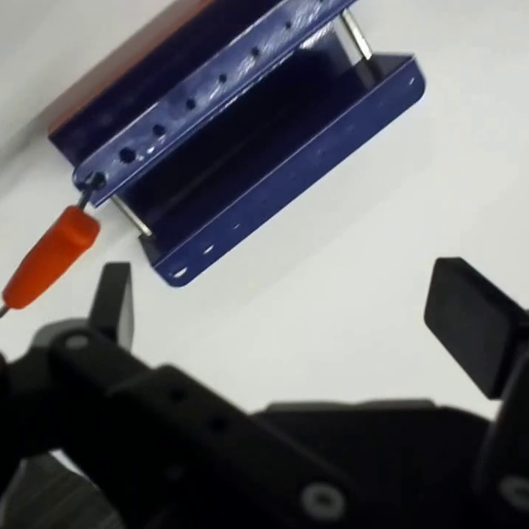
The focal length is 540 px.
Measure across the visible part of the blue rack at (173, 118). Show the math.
Real span ~ 16.4 cm
Edge pixels: (121, 204), (337, 33)
Span in the image = sqrt((337 - 121)**2 + (204 - 33)**2) = 275 px
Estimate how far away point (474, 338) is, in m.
0.14
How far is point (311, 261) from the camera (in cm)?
41.0
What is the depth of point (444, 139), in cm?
39.8
